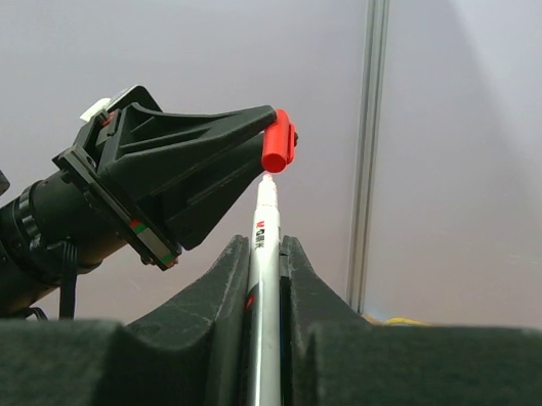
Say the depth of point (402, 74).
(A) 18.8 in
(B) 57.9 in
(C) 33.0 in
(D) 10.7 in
C
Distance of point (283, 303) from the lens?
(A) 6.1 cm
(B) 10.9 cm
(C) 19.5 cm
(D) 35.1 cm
B
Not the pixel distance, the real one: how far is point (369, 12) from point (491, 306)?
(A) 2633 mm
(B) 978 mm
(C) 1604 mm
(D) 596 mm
D
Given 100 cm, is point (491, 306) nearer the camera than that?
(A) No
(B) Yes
B
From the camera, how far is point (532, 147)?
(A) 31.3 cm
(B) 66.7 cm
B
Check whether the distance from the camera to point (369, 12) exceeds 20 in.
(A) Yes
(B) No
A
